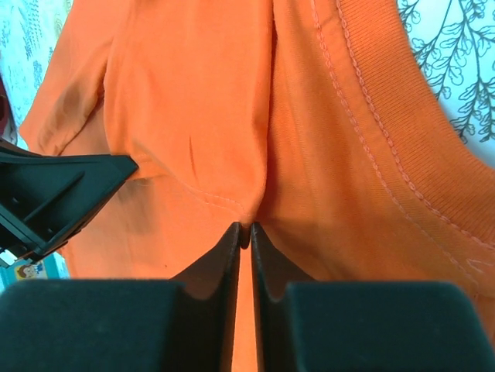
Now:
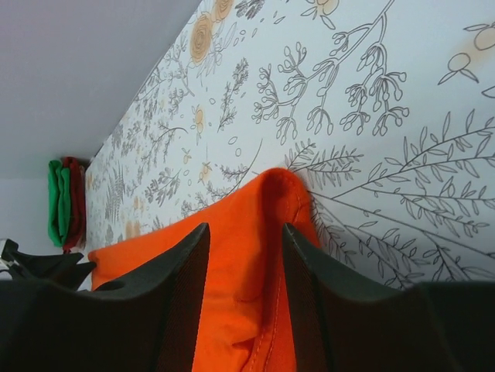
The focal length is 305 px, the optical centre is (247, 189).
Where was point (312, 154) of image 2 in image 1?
out of view
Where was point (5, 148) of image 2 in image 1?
out of view
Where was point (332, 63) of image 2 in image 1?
out of view
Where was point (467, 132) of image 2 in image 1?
out of view
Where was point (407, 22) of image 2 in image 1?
out of view
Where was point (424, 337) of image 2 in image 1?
on the gripper
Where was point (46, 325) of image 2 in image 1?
on the gripper
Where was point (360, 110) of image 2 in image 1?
out of view
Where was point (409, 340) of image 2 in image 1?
on the gripper
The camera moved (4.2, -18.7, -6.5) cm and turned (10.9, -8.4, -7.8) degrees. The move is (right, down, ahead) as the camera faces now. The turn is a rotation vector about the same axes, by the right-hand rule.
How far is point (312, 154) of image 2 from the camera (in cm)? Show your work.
In image 1: out of view, so can't triangulate
Estimated depth ≈ 15.3 cm
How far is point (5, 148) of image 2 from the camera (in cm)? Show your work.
In image 1: out of view, so can't triangulate
Estimated depth ≈ 60.9 cm
